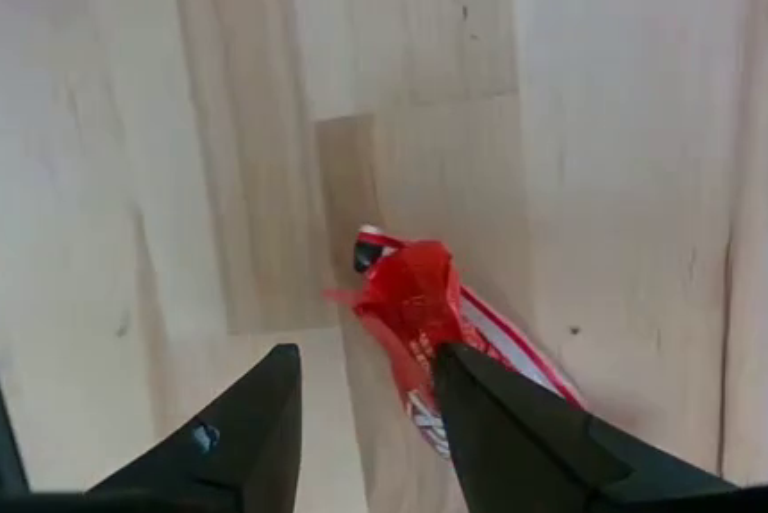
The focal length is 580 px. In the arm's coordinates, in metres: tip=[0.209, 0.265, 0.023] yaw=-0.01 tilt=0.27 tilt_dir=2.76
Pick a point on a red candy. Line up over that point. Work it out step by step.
Red candy: at (433, 331)
Where the gripper would land: (400, 341)
Offset right in the image ~ 0.007 m
Offset up in the image ~ 0.002 m
Image right, in the arm's axes = (cos(yaw), sin(yaw)) = (cos(-0.01), sin(-0.01)) = (1.000, -0.010)
Image up, in the arm's axes = (-sin(yaw), cos(yaw)) = (0.010, 1.000)
Move = offset right * image right + offset up * image up = 0.007 * (1.000, -0.010) + 0.002 * (0.010, 1.000) = (0.007, 0.002) m
New position = tip + move = (0.209, 0.265) + (0.007, 0.002) = (0.216, 0.267) m
Length of the move = sqrt(0.007**2 + 0.002**2) = 0.007 m
Lined up already (within 0.02 m)? 0.007 < 0.02, so yes
